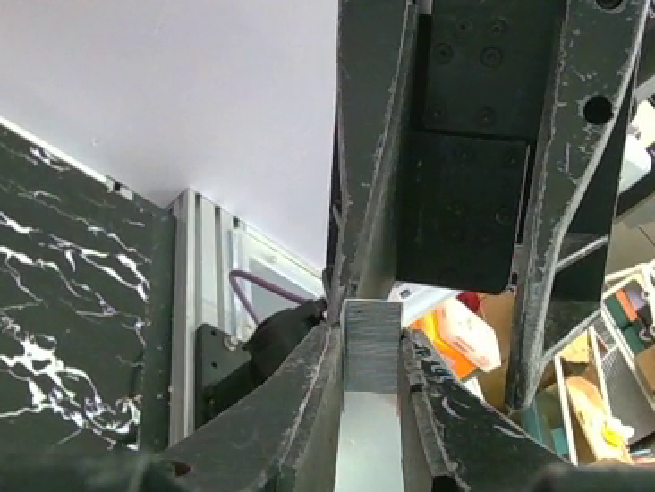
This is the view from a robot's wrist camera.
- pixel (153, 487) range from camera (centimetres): 3.5
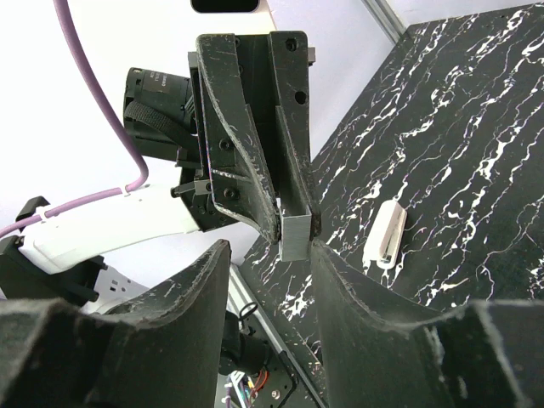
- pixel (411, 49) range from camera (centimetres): 75.1
